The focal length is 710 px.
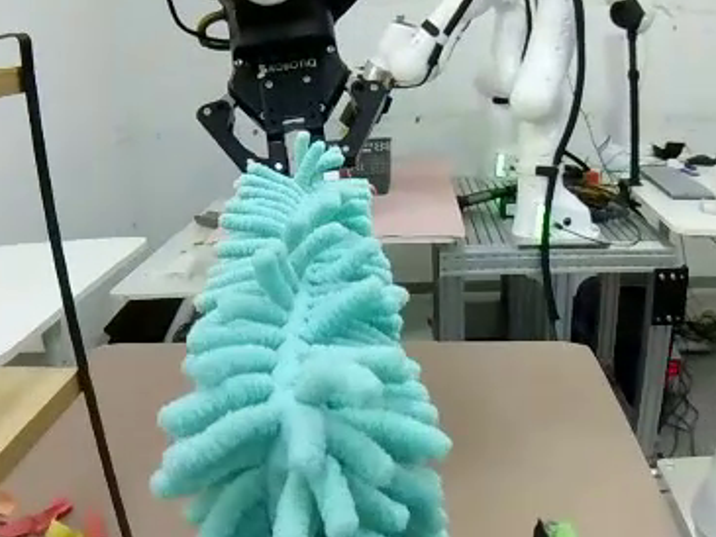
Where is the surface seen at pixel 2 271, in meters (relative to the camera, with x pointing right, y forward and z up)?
(-0.669, 1.227, 0.009)

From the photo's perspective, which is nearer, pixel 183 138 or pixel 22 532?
pixel 22 532

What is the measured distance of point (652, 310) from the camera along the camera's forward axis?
1653 millimetres

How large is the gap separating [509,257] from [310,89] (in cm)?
124.7

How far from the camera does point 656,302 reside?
64.69 inches

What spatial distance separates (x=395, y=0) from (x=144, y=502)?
2819 millimetres

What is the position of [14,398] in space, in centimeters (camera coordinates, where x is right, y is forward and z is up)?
(-19.3, 36.0, -7.0)

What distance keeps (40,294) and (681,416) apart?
2.003 metres

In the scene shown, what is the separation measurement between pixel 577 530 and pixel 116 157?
2846mm

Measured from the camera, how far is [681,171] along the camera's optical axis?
7.019 ft

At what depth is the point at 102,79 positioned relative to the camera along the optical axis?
9.222ft

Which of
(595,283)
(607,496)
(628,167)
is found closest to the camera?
(607,496)

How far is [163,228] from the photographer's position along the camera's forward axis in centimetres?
325.6

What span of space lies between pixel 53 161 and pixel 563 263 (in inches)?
70.97

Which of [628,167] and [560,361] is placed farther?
[628,167]

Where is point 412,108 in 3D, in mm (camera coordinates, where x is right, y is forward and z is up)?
(233, 2899, 667)

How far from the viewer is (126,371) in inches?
29.47

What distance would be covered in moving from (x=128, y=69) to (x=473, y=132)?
5.084 feet

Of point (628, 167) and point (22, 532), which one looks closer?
point (22, 532)

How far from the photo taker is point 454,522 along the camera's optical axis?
0.488 meters

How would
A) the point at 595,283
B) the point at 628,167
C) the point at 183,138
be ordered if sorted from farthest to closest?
the point at 183,138, the point at 628,167, the point at 595,283

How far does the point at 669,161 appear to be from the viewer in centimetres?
229.1

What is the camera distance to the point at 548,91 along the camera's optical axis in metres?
1.554
